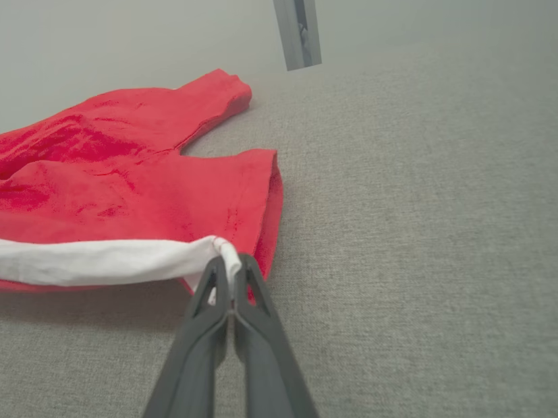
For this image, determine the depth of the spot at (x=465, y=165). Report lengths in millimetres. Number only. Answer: 215
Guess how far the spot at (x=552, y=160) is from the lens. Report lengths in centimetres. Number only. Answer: 20.5
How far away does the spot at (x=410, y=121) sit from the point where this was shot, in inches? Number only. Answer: 10.4
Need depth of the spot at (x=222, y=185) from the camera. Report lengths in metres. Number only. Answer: 0.193
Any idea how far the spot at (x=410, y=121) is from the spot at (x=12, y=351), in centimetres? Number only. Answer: 31.0
